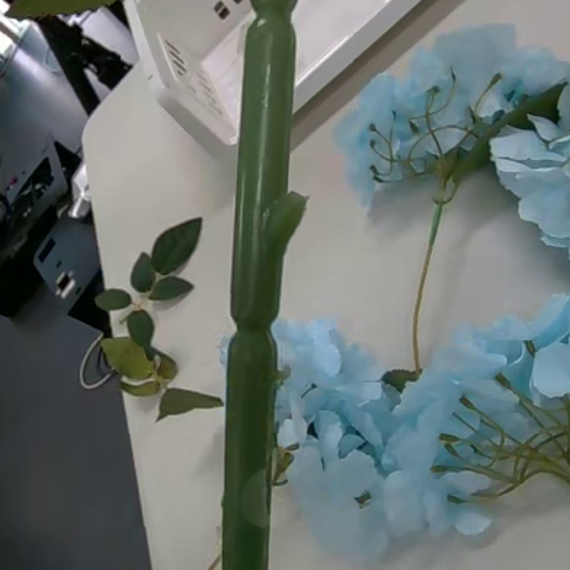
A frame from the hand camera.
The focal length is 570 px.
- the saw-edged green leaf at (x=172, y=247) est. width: 6.4 cm
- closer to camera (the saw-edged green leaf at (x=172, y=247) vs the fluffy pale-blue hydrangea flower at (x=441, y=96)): The fluffy pale-blue hydrangea flower
